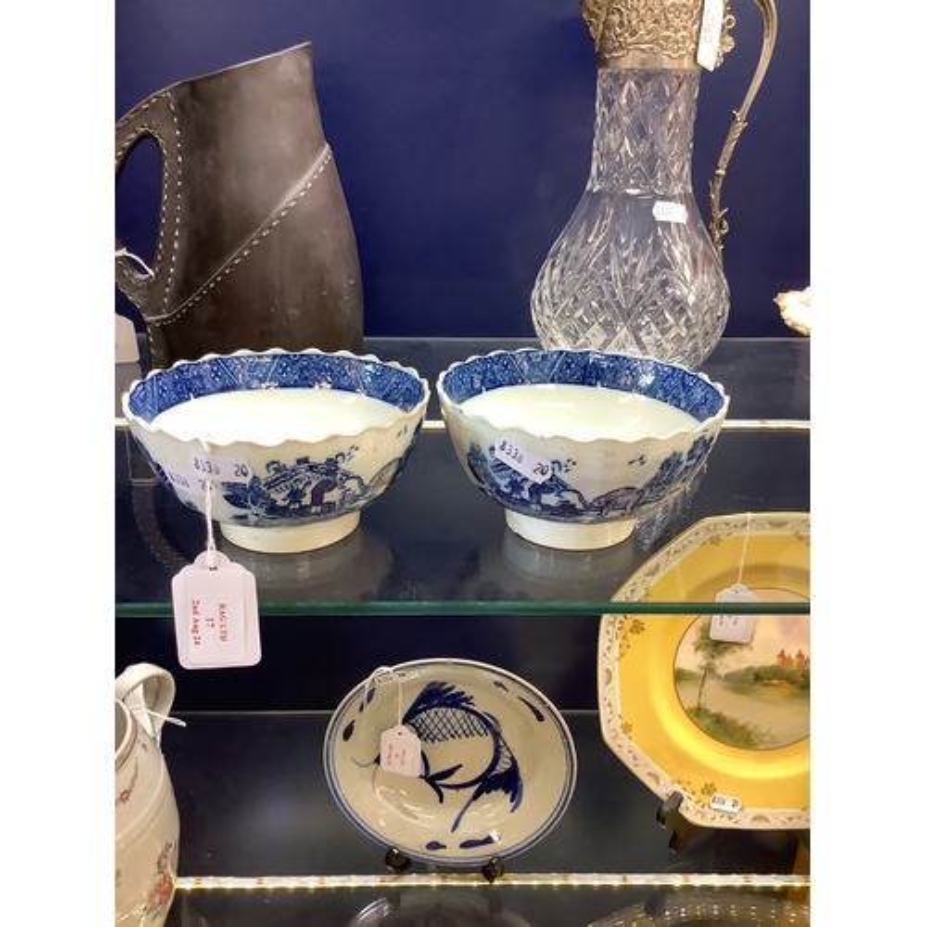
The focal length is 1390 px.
Query: How far does the yellow rimmed plate near (711,683) lie from the point of view of this shot?
Result: About 94.3 centimeters from the camera.
Query: Estimate the real-world distance between the yellow rimmed plate near (711,683) and the string on tag near (208,518).
Result: Somewhere around 41.8 centimeters.
Query: Guess how far the surface at (785,759) is from the lens.
Result: 94.0 centimeters or so.
Query: is the string on tag near (208,518) behind the plate display stand near (405,864) depth-wise
Result: No.
Query: What's the range from the camera to the fluted rim bowl near (279,438)?
Result: I'd estimate 72.6 centimeters.
Query: If you measured straight from the fluted rim bowl near (279,438) to the white auction tag near (215,614) with a ruler, what would you get?
Result: Around 10.4 centimeters, point to point.
